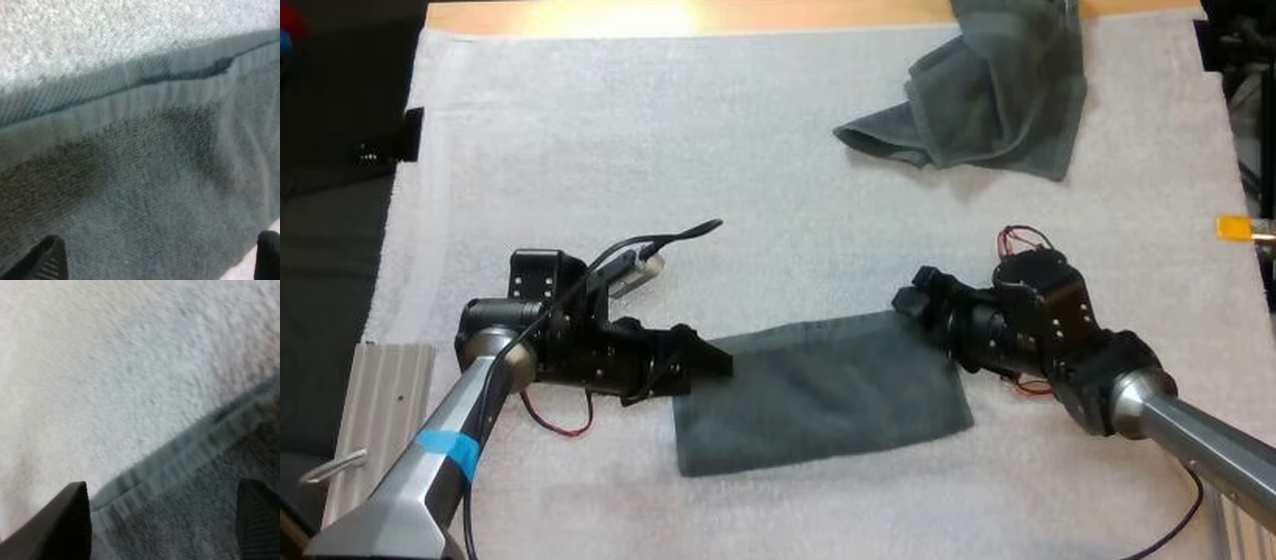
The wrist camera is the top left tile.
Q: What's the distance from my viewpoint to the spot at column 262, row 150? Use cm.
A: about 29.3 cm
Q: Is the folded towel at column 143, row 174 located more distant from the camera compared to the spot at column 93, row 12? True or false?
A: true
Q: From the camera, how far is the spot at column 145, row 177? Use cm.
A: about 19.4 cm
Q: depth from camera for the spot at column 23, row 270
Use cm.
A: about 8.1 cm
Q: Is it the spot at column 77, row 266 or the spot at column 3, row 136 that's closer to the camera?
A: the spot at column 3, row 136
